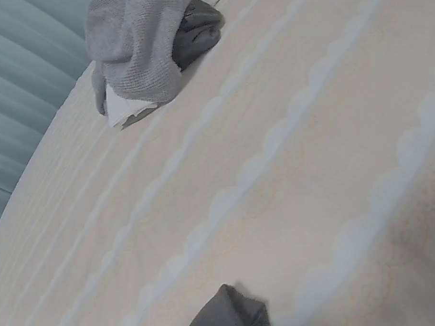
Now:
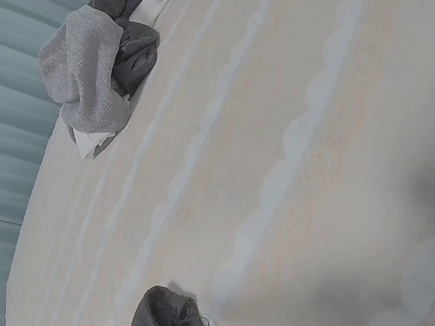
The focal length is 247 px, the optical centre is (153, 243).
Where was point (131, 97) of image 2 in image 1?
[183, 70]
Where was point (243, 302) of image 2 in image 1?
[340, 315]
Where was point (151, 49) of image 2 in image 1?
[215, 27]
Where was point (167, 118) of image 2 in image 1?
[237, 97]
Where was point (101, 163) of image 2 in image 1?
[134, 134]
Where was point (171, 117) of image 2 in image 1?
[243, 97]
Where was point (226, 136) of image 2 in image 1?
[323, 128]
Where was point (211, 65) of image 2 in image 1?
[299, 54]
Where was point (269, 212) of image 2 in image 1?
[380, 219]
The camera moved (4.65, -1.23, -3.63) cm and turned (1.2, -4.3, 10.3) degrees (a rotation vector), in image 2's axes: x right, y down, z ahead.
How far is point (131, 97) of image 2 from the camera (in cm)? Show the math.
Same point in image 1: (183, 70)
Lens distortion: too large to triangulate
Depth by eye ≈ 29.6 cm
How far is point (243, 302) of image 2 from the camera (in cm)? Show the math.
Same point in image 1: (340, 315)
Lens distortion: too large to triangulate
Depth by eye ≈ 11.8 cm
